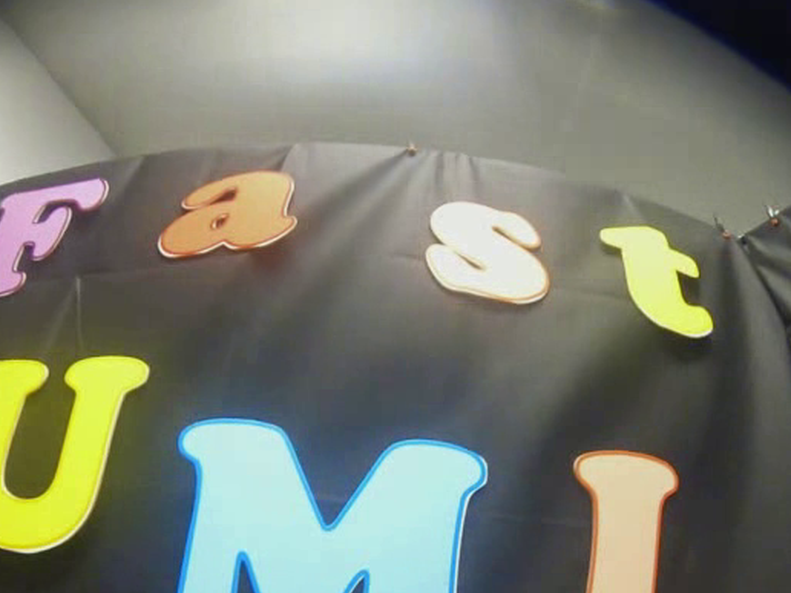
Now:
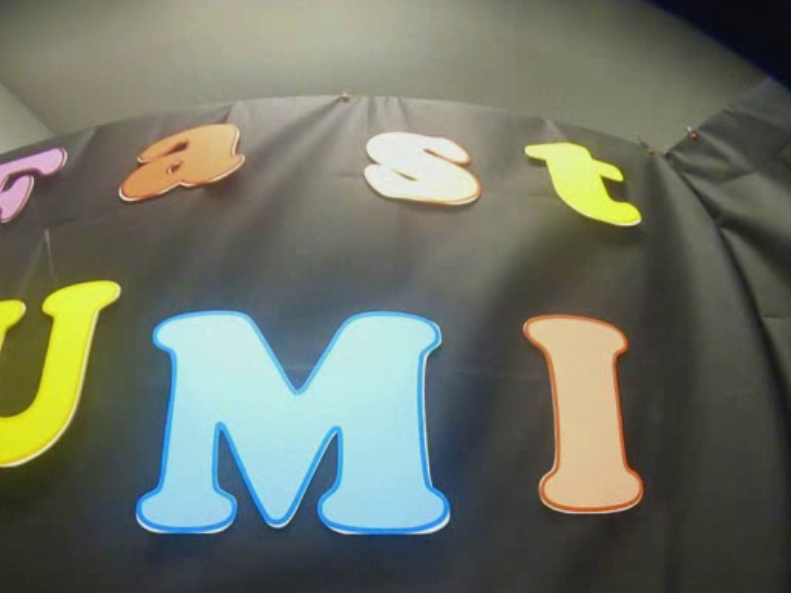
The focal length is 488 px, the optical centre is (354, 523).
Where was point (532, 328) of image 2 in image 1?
[583, 466]
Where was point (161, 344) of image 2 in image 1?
[187, 451]
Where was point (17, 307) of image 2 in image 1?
[39, 370]
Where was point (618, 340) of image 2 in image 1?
[669, 480]
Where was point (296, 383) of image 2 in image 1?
[327, 517]
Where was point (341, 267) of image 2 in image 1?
[388, 373]
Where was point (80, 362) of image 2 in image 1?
[101, 451]
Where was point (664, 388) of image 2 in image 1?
[705, 531]
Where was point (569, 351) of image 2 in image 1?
[617, 493]
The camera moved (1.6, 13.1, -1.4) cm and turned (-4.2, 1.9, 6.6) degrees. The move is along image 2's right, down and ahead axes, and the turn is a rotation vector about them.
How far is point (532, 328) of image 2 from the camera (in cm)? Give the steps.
In image 1: (583, 466)
Lens distortion: too large to triangulate
Estimated depth ≈ 54.5 cm
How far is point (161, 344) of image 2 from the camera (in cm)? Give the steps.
In image 1: (187, 451)
Lens distortion: too large to triangulate
Estimated depth ≈ 51.6 cm
